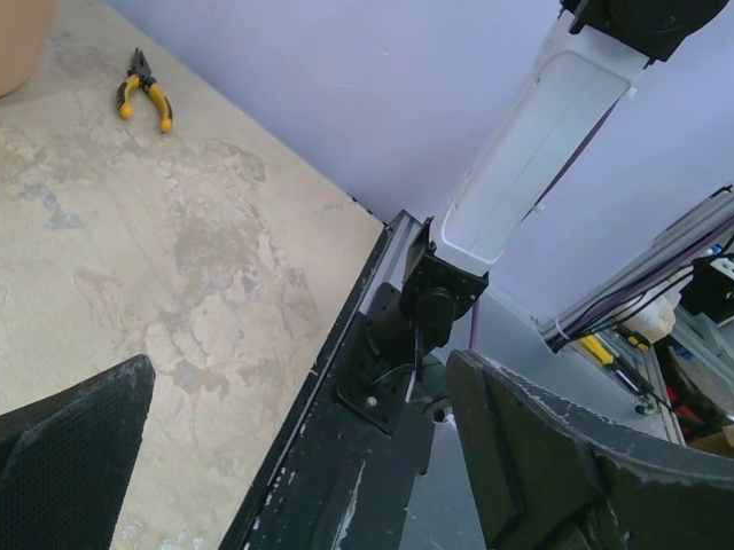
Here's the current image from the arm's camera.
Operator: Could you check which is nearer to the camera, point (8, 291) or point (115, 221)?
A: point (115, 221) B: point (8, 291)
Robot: B: point (8, 291)
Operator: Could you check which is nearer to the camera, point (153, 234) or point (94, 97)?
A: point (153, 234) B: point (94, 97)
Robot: A: point (153, 234)
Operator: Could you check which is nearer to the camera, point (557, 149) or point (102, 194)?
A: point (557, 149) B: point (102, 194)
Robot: A: point (557, 149)
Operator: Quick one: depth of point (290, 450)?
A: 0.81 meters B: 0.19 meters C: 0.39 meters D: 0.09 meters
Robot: C: 0.39 meters
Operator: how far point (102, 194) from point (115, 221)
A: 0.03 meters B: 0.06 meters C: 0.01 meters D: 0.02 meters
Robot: A: 0.03 meters
